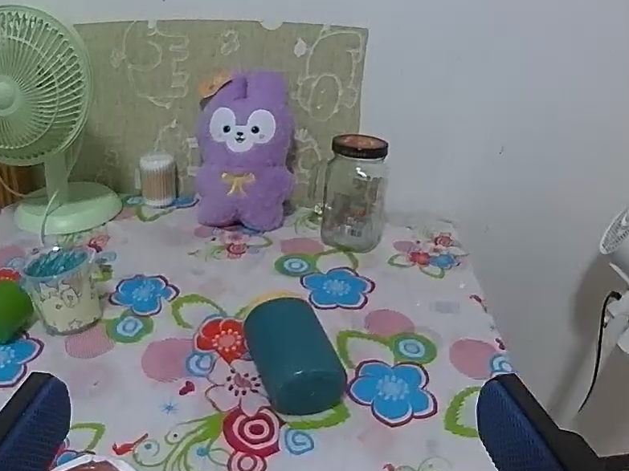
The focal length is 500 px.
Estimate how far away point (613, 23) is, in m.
0.593
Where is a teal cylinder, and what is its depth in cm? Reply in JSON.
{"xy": [291, 351], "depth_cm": 38.1}
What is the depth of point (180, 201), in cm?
78.0
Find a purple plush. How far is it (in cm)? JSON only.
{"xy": [246, 123], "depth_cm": 66.4}
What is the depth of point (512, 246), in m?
0.771
